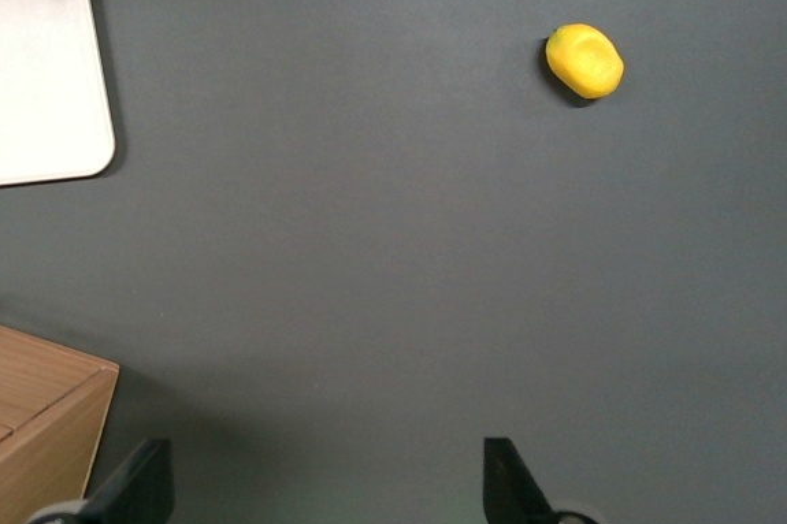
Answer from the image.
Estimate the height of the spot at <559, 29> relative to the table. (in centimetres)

Roughly 1.8 cm

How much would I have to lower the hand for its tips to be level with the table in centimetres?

Roughly 42.1 cm

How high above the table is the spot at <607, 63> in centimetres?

Roughly 4.0 cm

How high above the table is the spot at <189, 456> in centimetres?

Roughly 0.0 cm

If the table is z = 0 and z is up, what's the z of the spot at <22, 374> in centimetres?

Roughly 9.0 cm

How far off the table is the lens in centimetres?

Roughly 56.4 cm

